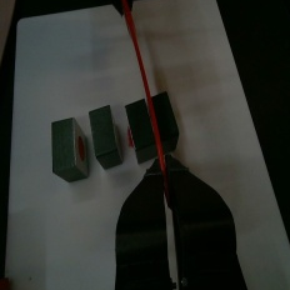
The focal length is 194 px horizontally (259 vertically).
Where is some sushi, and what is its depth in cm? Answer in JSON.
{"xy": [110, 136], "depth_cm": 17.2}
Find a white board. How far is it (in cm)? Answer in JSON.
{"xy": [75, 76], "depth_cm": 22.8}
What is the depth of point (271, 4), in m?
0.268
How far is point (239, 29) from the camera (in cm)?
25.4
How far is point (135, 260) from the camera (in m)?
0.076
